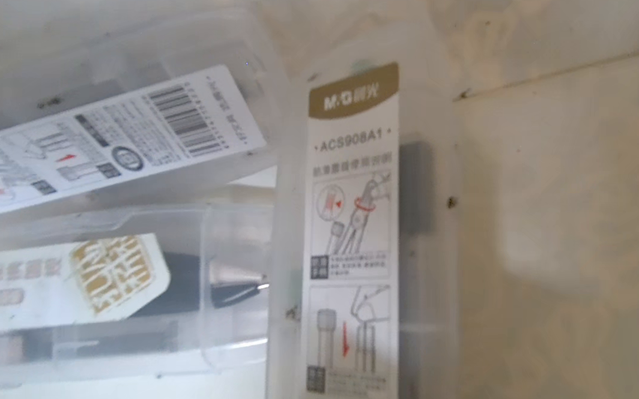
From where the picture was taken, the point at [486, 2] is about 9.9 centimeters away.
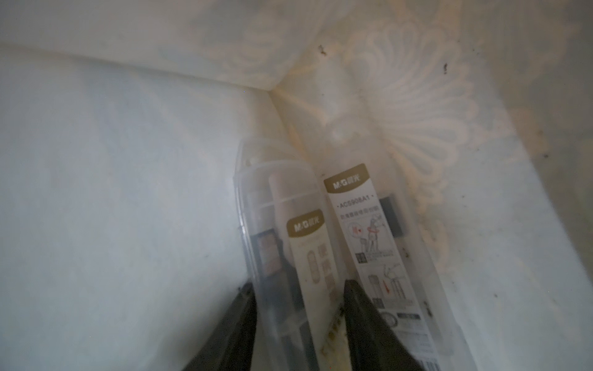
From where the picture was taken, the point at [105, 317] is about 6.4 centimeters away.
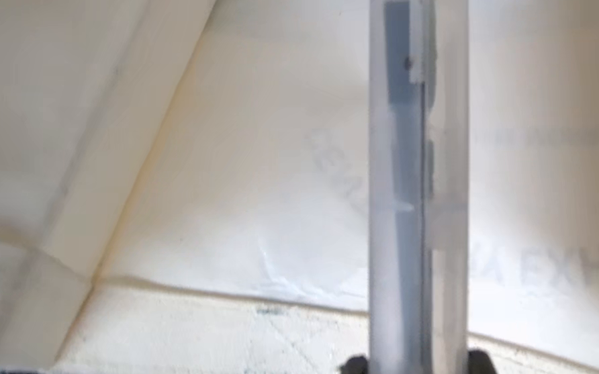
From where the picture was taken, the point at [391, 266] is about 7.5 centimeters away.
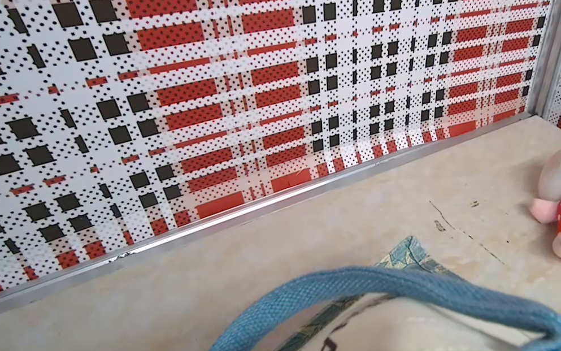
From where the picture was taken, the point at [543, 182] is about 48.4 centimeters away.
